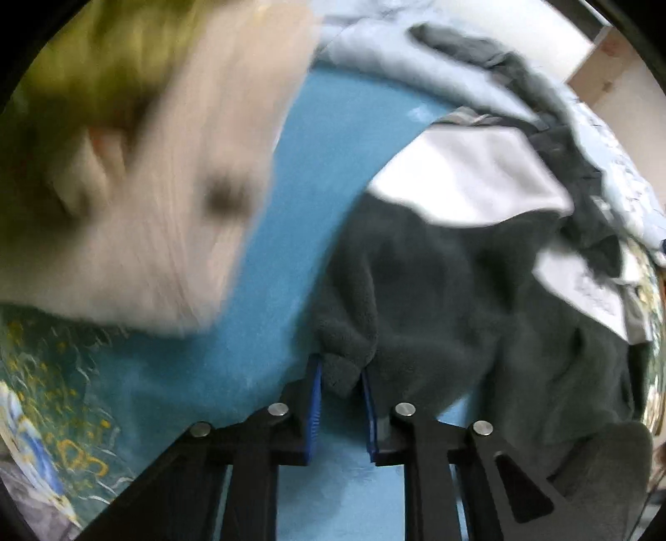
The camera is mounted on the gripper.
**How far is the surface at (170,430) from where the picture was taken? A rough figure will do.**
12 cm

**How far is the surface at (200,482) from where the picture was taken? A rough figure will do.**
5 cm

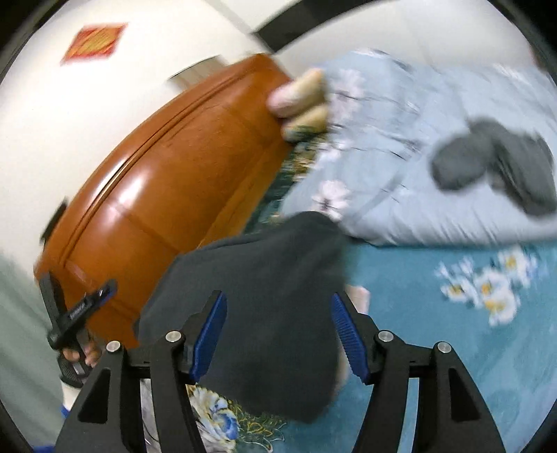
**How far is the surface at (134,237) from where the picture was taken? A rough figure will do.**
59 cm

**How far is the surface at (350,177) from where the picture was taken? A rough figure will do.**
52 cm

